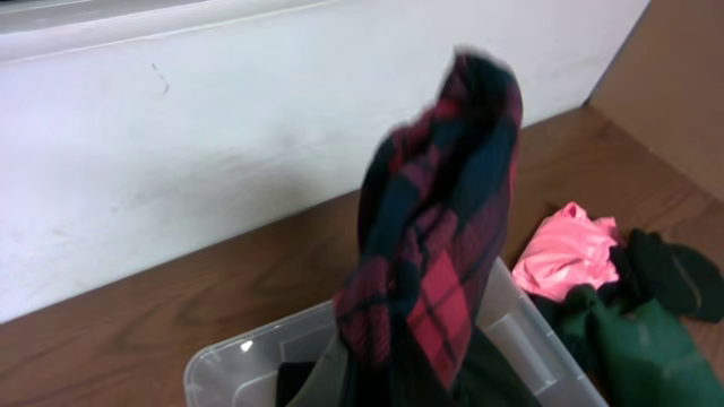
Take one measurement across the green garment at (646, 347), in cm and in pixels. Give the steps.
True size ≈ 13.2 cm
Edge pixels: (603, 382), (679, 322)
Size in pixels = sqrt((679 - 603)^2 + (382 - 322)^2) = 97 px
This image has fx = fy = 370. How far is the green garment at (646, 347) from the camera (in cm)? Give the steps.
Depth = focal length * true size / size in pixels = 370 * 13.2 / 97 = 50.4 cm
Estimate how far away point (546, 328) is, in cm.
41.8
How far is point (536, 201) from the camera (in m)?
0.715
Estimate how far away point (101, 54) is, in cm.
34.2
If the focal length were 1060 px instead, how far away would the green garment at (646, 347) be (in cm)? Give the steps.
Depth = focal length * true size / size in pixels = 1060 * 13.2 / 97 = 144.2 cm
